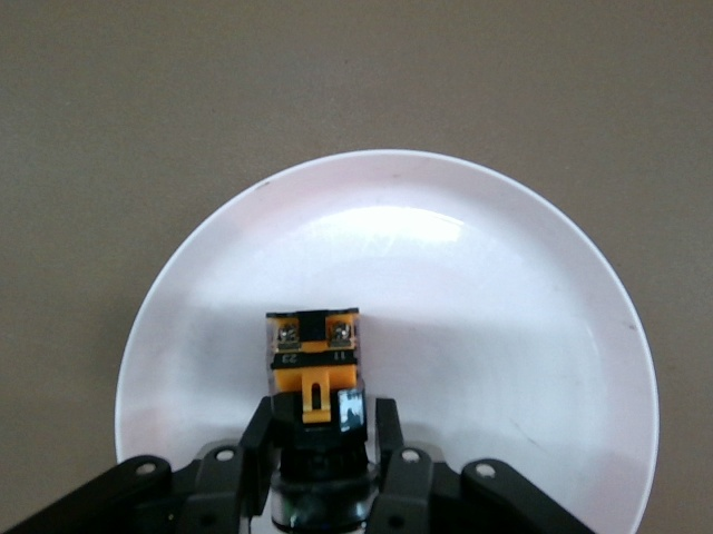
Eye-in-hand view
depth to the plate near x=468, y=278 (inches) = 6
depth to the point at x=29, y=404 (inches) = 6
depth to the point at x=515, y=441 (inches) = 6
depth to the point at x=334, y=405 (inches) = 5
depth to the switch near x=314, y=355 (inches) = 5
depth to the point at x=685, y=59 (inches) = 7
